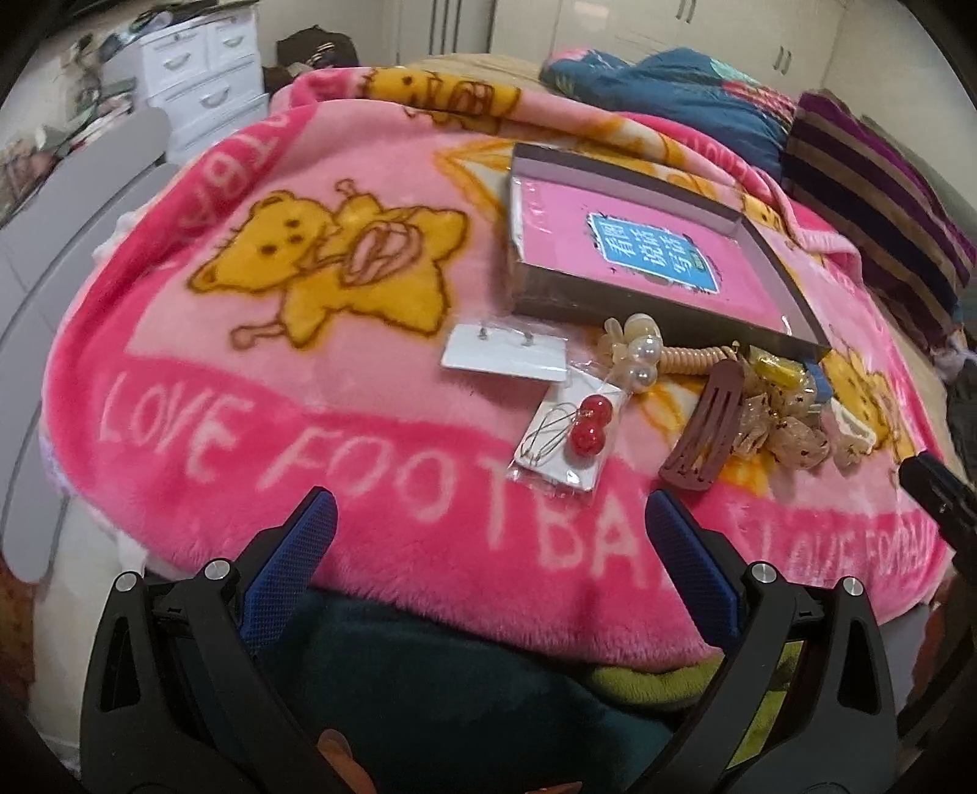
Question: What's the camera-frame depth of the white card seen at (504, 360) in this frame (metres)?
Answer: 0.197 metres

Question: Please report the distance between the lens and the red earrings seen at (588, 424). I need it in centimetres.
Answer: 17.3 centimetres

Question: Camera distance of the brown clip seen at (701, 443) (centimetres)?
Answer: 19.1 centimetres

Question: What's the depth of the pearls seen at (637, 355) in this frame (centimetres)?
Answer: 19.5 centimetres

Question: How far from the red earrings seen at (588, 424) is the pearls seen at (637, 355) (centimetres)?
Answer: 5.4 centimetres

